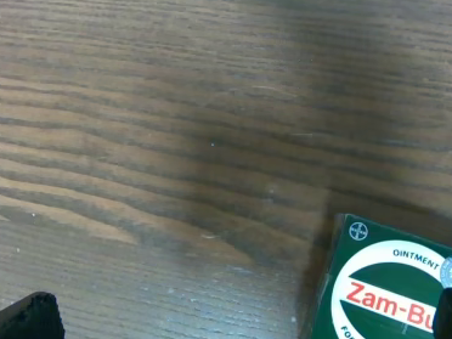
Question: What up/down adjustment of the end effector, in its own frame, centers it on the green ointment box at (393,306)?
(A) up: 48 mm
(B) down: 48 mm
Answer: (B) down: 48 mm

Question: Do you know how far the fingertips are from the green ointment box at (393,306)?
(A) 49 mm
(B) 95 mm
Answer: (B) 95 mm

